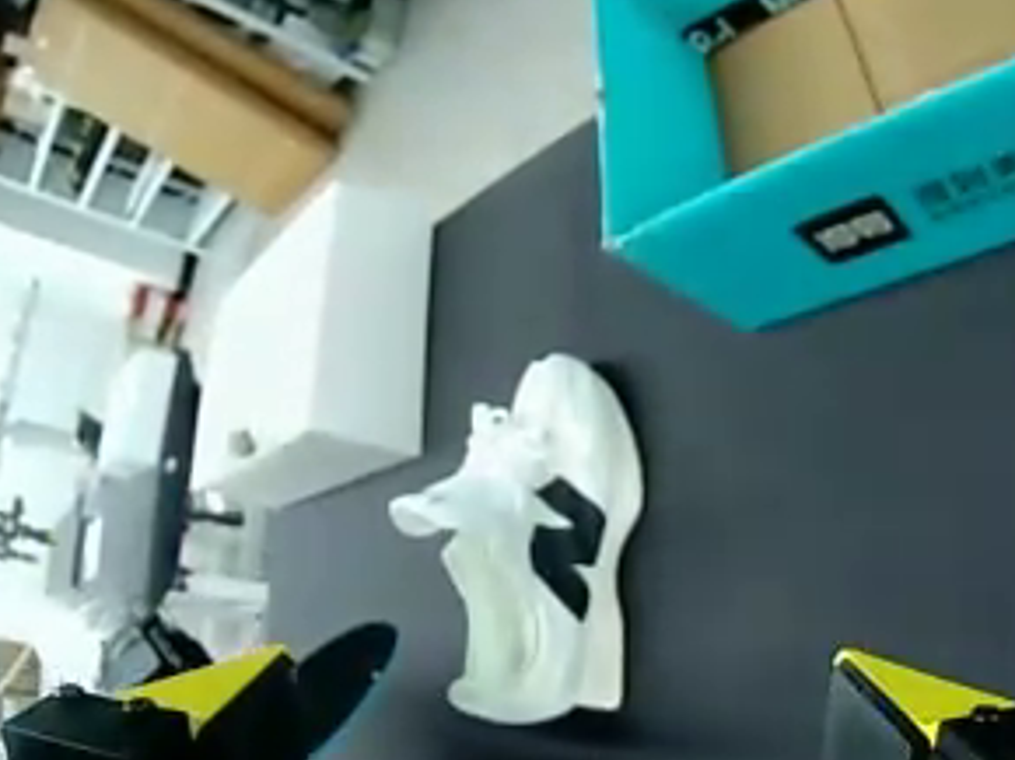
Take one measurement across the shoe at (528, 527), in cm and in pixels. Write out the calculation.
Physical size ≈ 24.1 cm
Endpoints: (491, 407), (584, 704)
Size in the image = sqrt((584 - 491)^2 + (704 - 407)^2) = 311 px
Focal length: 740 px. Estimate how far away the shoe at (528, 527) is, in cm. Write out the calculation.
Depth = focal length * physical size / size in the image = 740 * 24.1 / 311 = 57.3 cm
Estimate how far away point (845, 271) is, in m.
0.439
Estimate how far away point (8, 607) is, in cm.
324.2
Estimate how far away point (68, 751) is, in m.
0.060
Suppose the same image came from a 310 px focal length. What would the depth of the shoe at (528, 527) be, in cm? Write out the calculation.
Depth = focal length * physical size / size in the image = 310 * 24.1 / 311 = 24.0 cm
